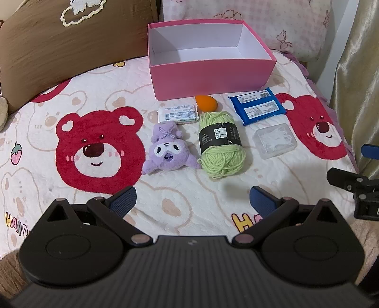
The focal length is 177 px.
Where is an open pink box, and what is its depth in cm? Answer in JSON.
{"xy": [210, 78], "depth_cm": 36.3}
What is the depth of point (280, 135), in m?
0.341
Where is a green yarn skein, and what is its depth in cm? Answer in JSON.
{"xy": [221, 145], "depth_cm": 28.7}
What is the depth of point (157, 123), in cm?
35.6
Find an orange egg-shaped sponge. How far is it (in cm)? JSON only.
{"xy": [206, 103], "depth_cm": 37.0}
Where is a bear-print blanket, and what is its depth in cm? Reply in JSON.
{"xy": [94, 78], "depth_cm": 43.1}
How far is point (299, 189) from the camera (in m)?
0.311
